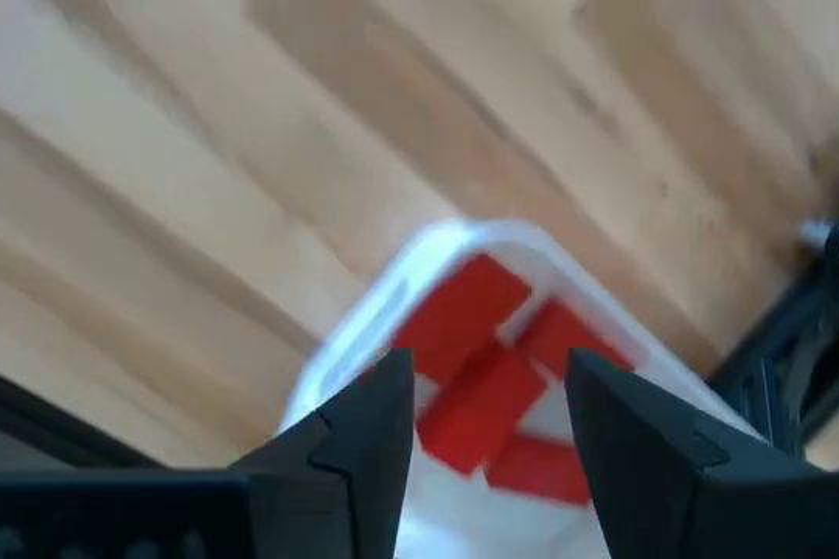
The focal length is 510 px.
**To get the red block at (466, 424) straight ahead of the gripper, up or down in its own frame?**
In the tool frame, the vertical direction toward the red block at (466, 424) is down.

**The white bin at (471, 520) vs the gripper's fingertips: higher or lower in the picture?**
In the picture, the white bin at (471, 520) appears lower than the gripper's fingertips.

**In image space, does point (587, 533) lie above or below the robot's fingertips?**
In the picture, point (587, 533) is below the robot's fingertips.

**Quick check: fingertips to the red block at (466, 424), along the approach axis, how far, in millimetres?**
Projected onto the approach axis, the distance from the fingertips to the red block at (466, 424) comes to 96 mm.

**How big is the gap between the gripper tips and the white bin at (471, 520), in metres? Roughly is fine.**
Right now, the white bin at (471, 520) is 0.20 m from the gripper tips.

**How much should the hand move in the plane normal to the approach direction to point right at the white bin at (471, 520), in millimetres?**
To line the gripper up with the white bin at (471, 520) in its own frame, it should move 3 mm right and 166 mm down.

